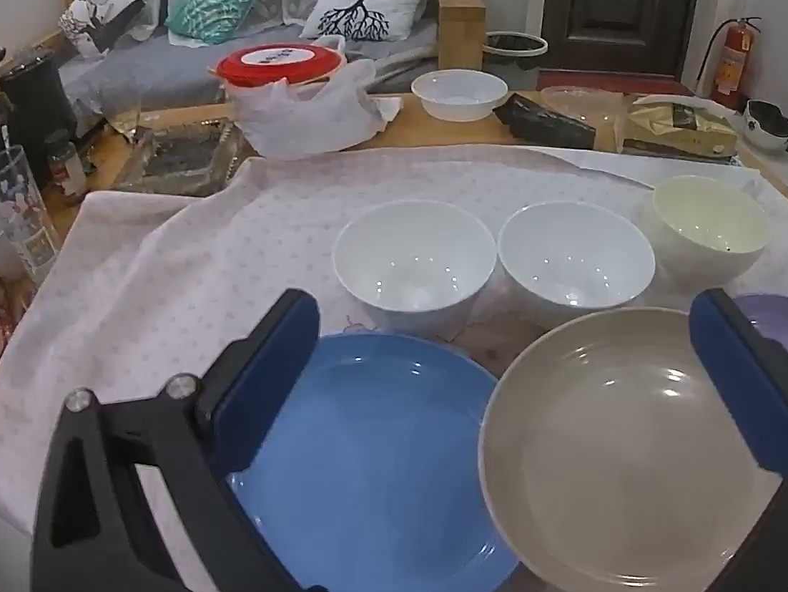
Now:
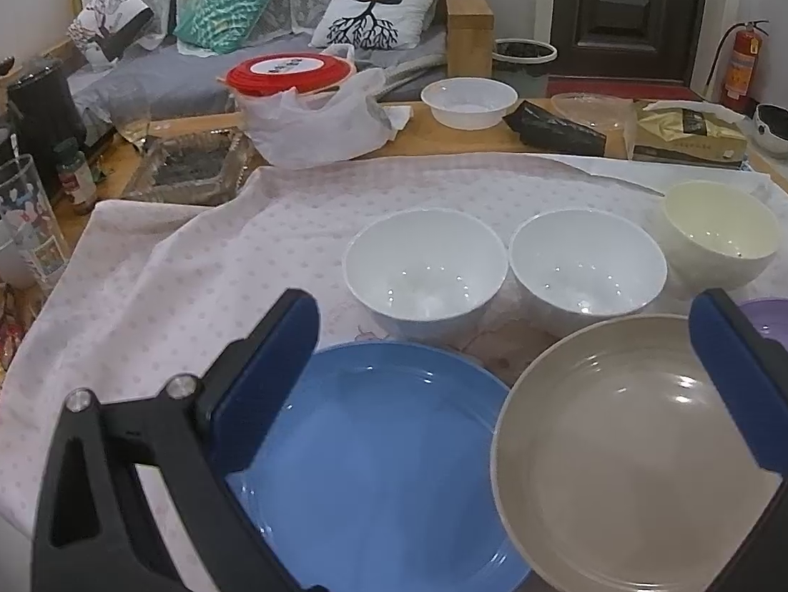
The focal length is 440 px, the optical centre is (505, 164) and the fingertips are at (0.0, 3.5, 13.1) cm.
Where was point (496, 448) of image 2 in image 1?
[484, 441]
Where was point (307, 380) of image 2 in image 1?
[303, 377]
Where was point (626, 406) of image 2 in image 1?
[614, 400]
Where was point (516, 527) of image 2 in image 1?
[505, 523]
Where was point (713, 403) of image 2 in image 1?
[706, 399]
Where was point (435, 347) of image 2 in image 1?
[423, 338]
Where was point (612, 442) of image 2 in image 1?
[599, 433]
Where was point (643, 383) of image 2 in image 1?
[632, 376]
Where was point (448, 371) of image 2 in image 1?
[437, 363]
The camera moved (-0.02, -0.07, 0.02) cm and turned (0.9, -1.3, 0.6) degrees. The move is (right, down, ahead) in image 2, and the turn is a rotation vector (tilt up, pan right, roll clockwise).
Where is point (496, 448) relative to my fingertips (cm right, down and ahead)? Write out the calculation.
In image 1: (484, 441)
Lens distortion: too large to triangulate
Depth: about 18.9 cm
Right of the camera: about -0.5 cm
Down from the camera: about 14.3 cm
Offset = (right, down, depth) - fingertips = (-0.5, 14.3, 18.9) - (0.0, 3.5, 13.1) = (-0.5, 10.8, 5.8) cm
Between the fingers? no
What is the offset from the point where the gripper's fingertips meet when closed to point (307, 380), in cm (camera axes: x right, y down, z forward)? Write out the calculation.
In image 1: (303, 377)
Lens distortion: too large to triangulate
Depth: about 24.8 cm
Right of the camera: about -13.4 cm
Down from the camera: about 14.5 cm
Offset = (right, down, depth) - fingertips = (-13.4, 14.5, 24.8) - (0.0, 3.5, 13.1) = (-13.4, 11.0, 11.7) cm
Between the fingers? no
